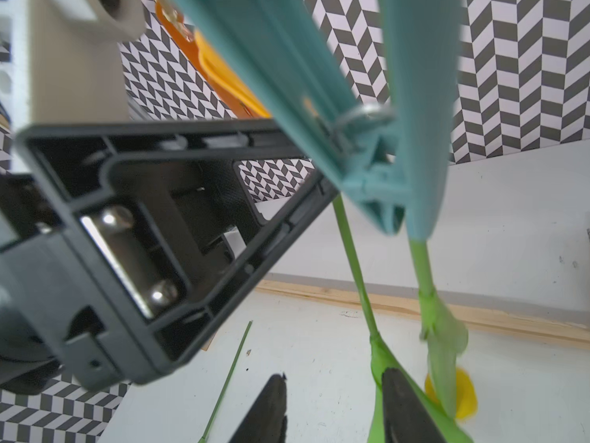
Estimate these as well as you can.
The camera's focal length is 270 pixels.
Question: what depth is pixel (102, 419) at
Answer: 0.593 meters

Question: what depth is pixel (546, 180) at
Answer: 0.332 meters

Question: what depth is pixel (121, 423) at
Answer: 0.534 meters

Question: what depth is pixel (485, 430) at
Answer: 0.233 meters

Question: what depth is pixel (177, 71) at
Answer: 0.544 meters

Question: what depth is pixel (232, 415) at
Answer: 0.400 meters

